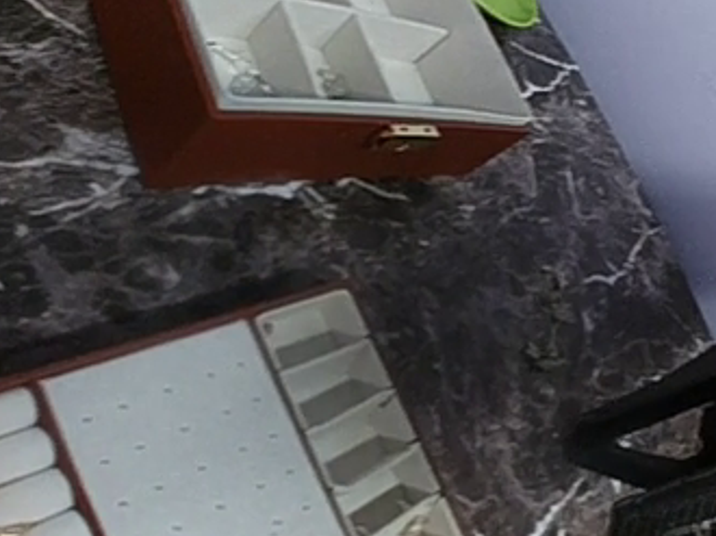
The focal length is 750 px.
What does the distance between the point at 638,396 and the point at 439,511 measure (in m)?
0.116

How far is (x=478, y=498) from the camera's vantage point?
1.168ft

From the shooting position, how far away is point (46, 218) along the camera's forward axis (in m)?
0.267

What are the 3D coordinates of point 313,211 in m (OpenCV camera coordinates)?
(-0.022, -0.028, 0.364)

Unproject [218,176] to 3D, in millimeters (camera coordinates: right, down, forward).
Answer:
(-61, -40, 320)

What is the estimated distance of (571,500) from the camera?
40.5 cm

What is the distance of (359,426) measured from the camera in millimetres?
303

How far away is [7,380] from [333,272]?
177 millimetres

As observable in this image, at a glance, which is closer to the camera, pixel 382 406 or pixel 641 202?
pixel 382 406

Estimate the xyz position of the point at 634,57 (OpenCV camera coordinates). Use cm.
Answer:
(29.0, -22.3, 72.8)

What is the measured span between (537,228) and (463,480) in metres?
0.210

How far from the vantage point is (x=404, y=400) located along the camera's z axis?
1.156 ft

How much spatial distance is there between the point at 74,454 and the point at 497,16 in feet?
1.595

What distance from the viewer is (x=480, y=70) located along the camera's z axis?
44.0 cm

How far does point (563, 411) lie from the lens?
1.426 ft

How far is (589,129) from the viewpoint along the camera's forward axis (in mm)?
641

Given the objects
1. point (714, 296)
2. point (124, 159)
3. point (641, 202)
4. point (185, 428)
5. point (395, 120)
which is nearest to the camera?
point (185, 428)

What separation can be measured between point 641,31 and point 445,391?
1.734ft

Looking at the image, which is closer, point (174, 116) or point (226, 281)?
point (174, 116)

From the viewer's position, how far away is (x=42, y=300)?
25.3 centimetres

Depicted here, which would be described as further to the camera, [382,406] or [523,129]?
[523,129]

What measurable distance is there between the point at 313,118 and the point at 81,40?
0.115 m

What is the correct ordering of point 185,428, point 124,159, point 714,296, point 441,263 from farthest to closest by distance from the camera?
point 714,296 > point 441,263 > point 124,159 > point 185,428
